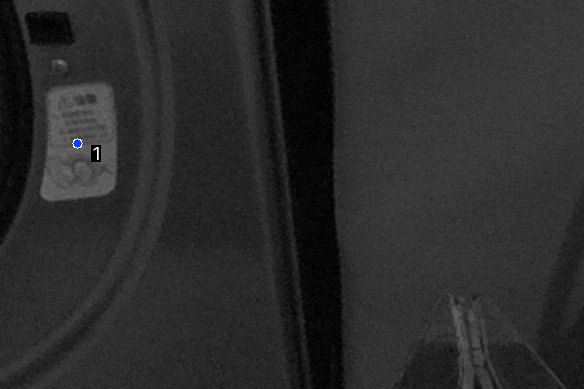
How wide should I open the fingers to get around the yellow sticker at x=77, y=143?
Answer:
34 mm.
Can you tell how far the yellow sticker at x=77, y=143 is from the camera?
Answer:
377 mm.
